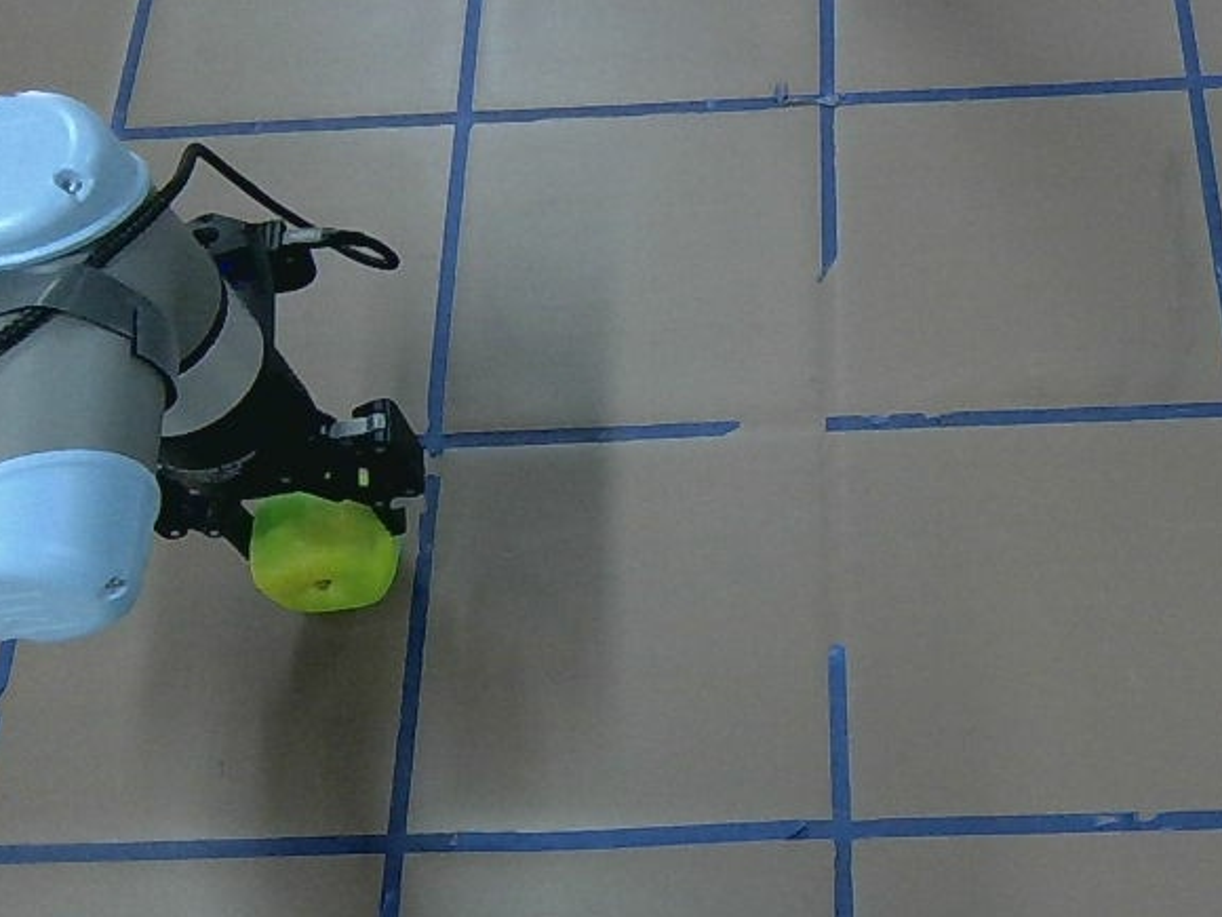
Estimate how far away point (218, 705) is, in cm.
83.2
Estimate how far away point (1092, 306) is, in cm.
90.4
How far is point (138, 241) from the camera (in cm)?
55.4
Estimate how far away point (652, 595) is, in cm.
84.3
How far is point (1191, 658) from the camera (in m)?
0.813
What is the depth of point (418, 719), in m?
0.826
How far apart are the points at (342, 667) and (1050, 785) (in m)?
0.401
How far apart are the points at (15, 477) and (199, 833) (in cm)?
37.7
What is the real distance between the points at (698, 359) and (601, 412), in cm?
6.7
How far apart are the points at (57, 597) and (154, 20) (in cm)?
67.9
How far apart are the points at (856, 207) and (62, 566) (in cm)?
57.1
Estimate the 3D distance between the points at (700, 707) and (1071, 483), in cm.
25.1
